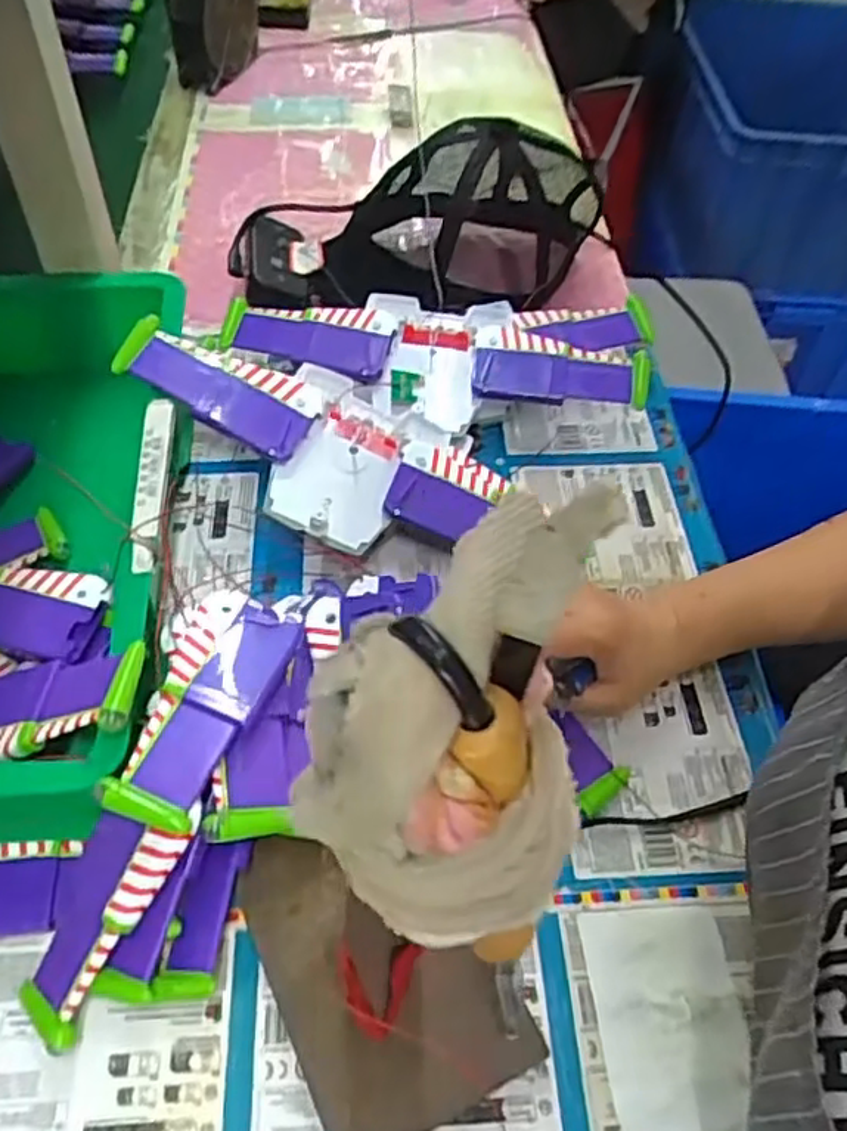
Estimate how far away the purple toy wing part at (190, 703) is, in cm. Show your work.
Opposite edges: (258, 605), (142, 825)
Physical span ~ 11.6 cm
Apparent span = sqrt((258 - 142)**2 + (825 - 605)**2) = 249 px
Focal length ~ 840 px
Distance = focal length * physical span / apparent span = 840 * 11.6 / 249 = 39.1 cm
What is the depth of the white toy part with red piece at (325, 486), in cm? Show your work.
Opposite edges: (382, 419), (299, 531)
Physical span ~ 8.8 cm
Apparent span = sqrt((382 - 299)**2 + (531 - 419)**2) = 139 px
Distance = focal length * physical span / apparent span = 840 * 8.8 / 139 = 53.2 cm
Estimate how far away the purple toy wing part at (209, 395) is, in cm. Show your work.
Opposite edges: (130, 332), (308, 432)
Physical span ~ 12.6 cm
Apparent span = sqrt((308 - 130)**2 + (432 - 332)**2) = 204 px
Distance = focal length * physical span / apparent span = 840 * 12.6 / 204 = 51.9 cm
